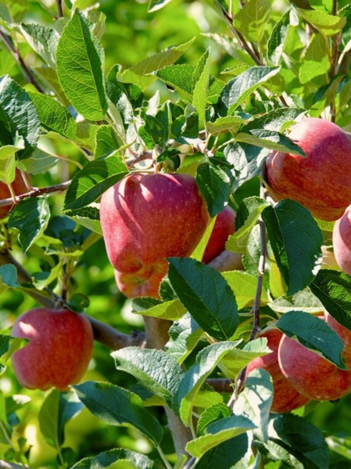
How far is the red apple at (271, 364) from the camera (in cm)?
273.8
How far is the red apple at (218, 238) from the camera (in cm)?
288.2
